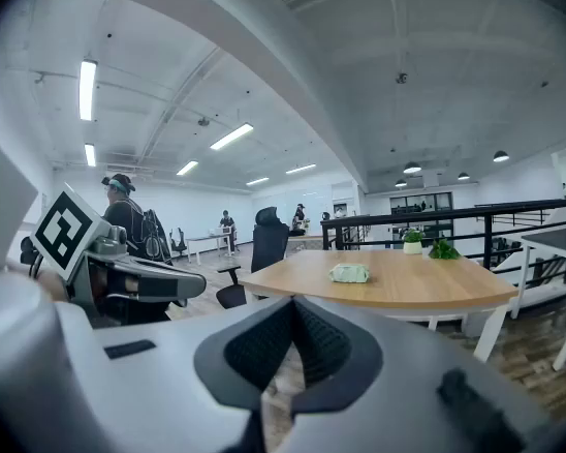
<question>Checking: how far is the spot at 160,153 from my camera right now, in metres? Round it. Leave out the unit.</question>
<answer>4.19</answer>
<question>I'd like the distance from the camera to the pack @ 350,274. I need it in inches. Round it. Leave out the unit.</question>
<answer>24</answer>
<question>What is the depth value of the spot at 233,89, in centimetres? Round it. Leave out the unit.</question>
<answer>240</answer>
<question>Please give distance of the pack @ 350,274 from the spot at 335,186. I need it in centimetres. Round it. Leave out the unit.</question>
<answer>577</answer>
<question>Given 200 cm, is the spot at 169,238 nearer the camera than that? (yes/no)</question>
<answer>no</answer>
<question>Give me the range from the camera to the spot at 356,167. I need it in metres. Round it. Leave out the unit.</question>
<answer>3.53</answer>
